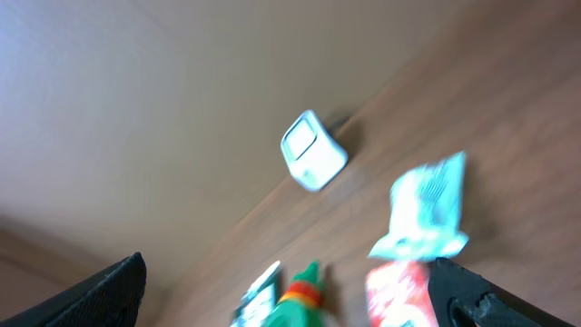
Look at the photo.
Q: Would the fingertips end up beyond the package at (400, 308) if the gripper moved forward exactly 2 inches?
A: No.
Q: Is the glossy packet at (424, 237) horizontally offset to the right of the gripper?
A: Yes.
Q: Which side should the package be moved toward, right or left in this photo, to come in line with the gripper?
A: Left.
